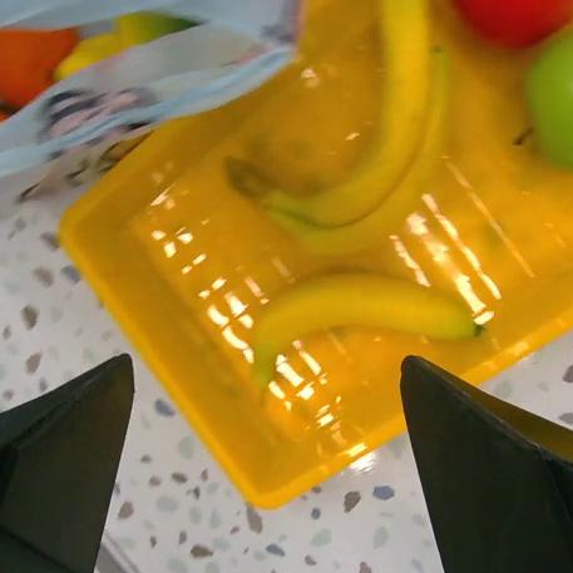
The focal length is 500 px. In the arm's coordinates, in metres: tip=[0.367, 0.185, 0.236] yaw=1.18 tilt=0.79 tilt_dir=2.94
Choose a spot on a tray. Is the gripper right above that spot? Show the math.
Tray: pixel (541, 245)
Where the gripper would land: (320, 306)
Gap right in the picture ≈ 0.146 m
Gap up in the picture ≈ 0.042 m
Picture right, in the arm's axes = (cos(yaw), sin(yaw)) = (cos(1.18), sin(1.18)) = (0.381, 0.925)
Picture up, in the arm's axes = (-sin(yaw), cos(yaw)) = (-0.925, 0.381)
Move = gap right × picture right + gap up × picture up = 0.146 × (0.381, 0.925) + 0.042 × (-0.925, 0.381) = (0.017, 0.151) m
Target = tip + move = (0.367, 0.185) + (0.017, 0.151) = (0.384, 0.336) m
Distance to move = √(0.017² + 0.151²) = 0.152 m
Lined up (within 0.02 m)? 0.152 ≥ 0.02, so no
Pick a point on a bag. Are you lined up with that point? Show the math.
Bag: pixel (78, 105)
Where the gripper would land: (320, 306)
Gap right in the picture ≈ -0.078 m
Gap up in the picture ≈ 0.090 m
Picture right, in the arm's axes = (cos(yaw), sin(yaw)) = (cos(1.18), sin(1.18)) = (0.381, 0.925)
Picture up, in the arm's axes = (-sin(yaw), cos(yaw)) = (-0.925, 0.381)
Move = gap right × picture right + gap up × picture up = -0.078 × (0.381, 0.925) + 0.090 × (-0.925, 0.381) = (-0.113, -0.038) m
Target = tip + move = (0.367, 0.185) + (-0.113, -0.038) = (0.254, 0.147) m
Distance to move = √((-0.113)² + (-0.038)²) = 0.119 m
Lined up (within 0.02 m)? 0.119 ≥ 0.02, so no
